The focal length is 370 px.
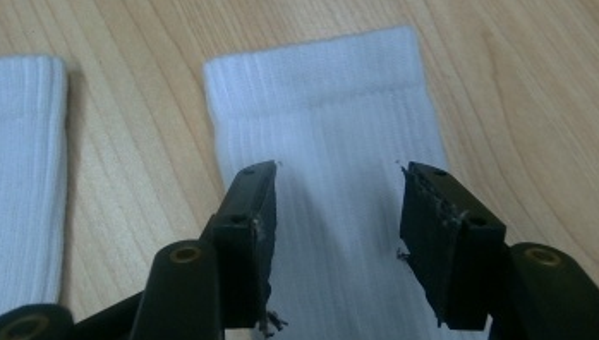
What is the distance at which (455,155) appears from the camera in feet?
0.41

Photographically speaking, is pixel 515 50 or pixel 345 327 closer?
pixel 345 327

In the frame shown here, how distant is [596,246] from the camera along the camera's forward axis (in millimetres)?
121

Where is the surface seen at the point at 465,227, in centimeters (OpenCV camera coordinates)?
(3.1, 1.1, 6.9)

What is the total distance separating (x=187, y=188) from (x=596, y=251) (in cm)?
13.5

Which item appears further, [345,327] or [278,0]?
[278,0]

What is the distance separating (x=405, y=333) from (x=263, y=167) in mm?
68

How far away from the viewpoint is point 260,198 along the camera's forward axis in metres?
0.08

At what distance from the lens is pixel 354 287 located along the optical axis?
114 mm

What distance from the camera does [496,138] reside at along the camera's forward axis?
127 millimetres

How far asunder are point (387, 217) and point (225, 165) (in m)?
0.05

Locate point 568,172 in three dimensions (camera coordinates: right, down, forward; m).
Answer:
(0.092, 0.001, 0.125)

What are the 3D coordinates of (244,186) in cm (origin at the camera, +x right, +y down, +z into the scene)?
(-1.3, 0.4, 8.6)

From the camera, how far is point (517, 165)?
0.12 meters

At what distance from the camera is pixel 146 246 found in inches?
4.53

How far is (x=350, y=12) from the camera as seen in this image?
0.439 feet

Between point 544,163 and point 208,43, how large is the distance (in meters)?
0.12

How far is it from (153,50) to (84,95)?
27mm

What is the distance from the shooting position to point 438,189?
7.9 cm

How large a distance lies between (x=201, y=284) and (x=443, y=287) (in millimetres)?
47
